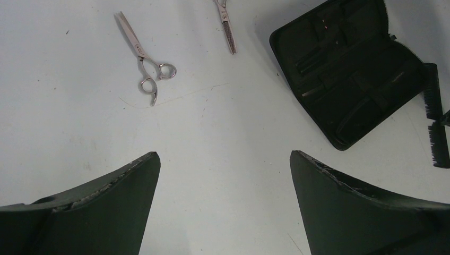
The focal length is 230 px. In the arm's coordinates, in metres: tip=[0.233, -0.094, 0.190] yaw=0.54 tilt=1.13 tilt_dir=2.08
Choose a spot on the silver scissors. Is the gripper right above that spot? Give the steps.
Silver scissors: pixel (143, 56)
Going straight down, the gripper lands at: (215, 174)
Error right in the picture: about -0.115 m
Error up in the picture: about 0.179 m
Picture right, in the arm's axes = (cos(yaw), sin(yaw)) = (cos(0.54), sin(0.54)) = (0.858, 0.514)
Picture up, in the arm's axes = (-sin(yaw), cos(yaw)) = (-0.514, 0.858)
Move = error right * picture right + error up * picture up = -0.115 * (0.858, 0.514) + 0.179 * (-0.514, 0.858) = (-0.191, 0.094) m
Goal = tip + move = (0.233, -0.094) + (-0.191, 0.094) = (0.042, 0.000) m
Length of the move = sqrt((-0.191)^2 + 0.094^2) = 0.213 m
Lined up (within 0.02 m)? 0.213 >= 0.02, so no
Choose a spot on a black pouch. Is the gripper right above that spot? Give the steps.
Black pouch: pixel (355, 74)
Going straight down, the gripper lands at: (215, 174)
Error right in the picture: about 0.229 m
Error up in the picture: about 0.162 m
Picture right, in the arm's axes = (cos(yaw), sin(yaw)) = (cos(0.54), sin(0.54)) = (0.858, 0.514)
Picture up, in the arm's axes = (-sin(yaw), cos(yaw)) = (-0.514, 0.858)
Move = error right * picture right + error up * picture up = 0.229 * (0.858, 0.514) + 0.162 * (-0.514, 0.858) = (0.113, 0.257) m
Goal = tip + move = (0.233, -0.094) + (0.113, 0.257) = (0.346, 0.163) m
Length of the move = sqrt(0.113^2 + 0.257^2) = 0.281 m
Lined up (within 0.02 m)? 0.281 >= 0.02, so no
